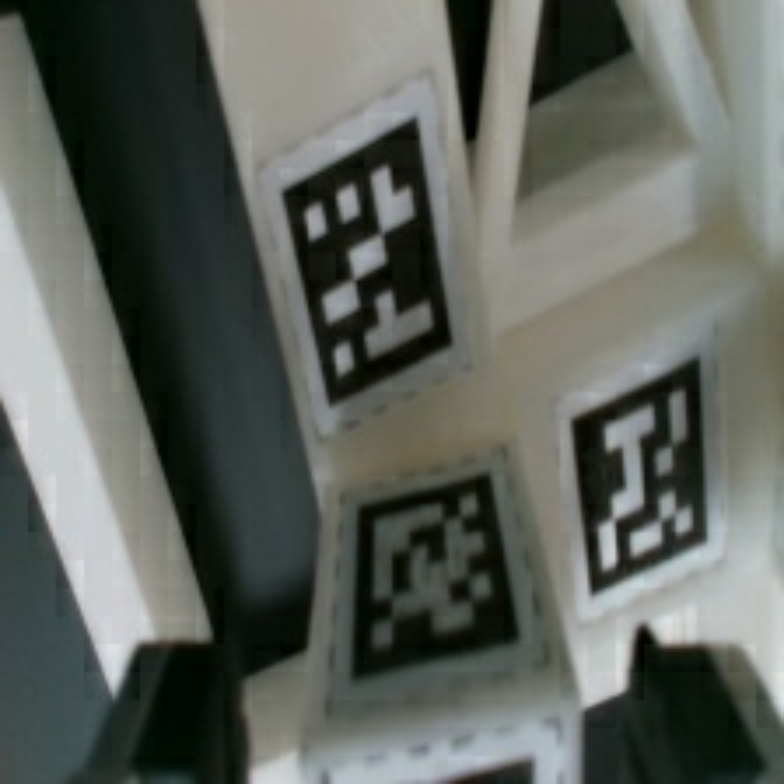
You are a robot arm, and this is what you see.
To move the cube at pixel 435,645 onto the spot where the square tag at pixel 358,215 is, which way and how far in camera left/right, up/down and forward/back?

1.0 centimetres to the left, 3.1 centimetres up and 1.2 centimetres forward

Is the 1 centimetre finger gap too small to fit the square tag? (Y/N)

Y

